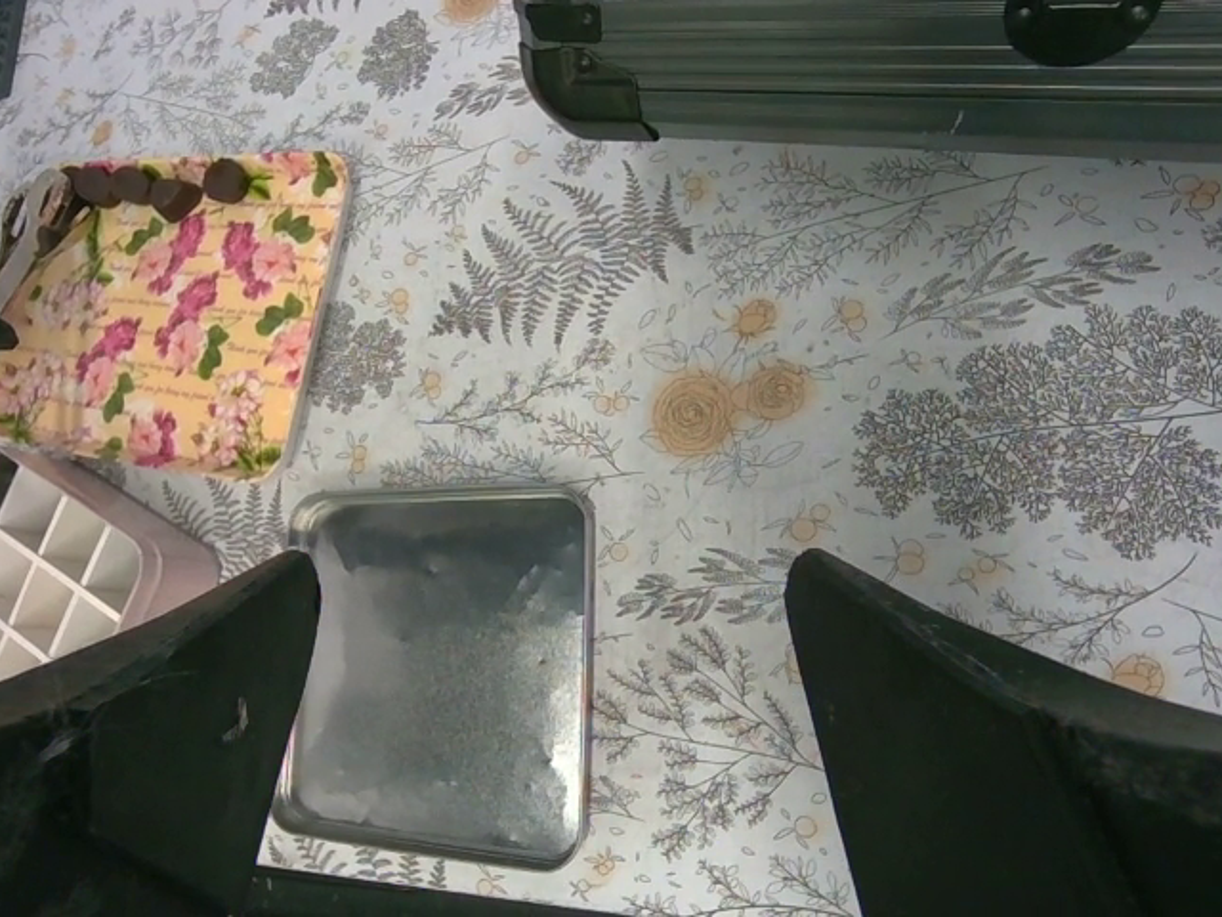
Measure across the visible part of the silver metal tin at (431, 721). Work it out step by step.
Actual size ≈ 18.7 cm
Edges: (428, 853), (439, 492)
Size in the image = sqrt((439 - 428)^2 + (853 - 492)^2) = 361 px
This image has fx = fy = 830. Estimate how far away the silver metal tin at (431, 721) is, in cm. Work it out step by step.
Distance = focal length * actual size / size in the image = 830 * 18.7 / 361 = 43.0 cm
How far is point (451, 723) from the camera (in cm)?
42.8
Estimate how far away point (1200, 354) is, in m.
0.33
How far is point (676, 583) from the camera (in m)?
0.40
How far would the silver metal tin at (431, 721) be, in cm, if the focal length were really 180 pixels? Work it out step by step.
Distance = focal length * actual size / size in the image = 180 * 18.7 / 361 = 9.3 cm
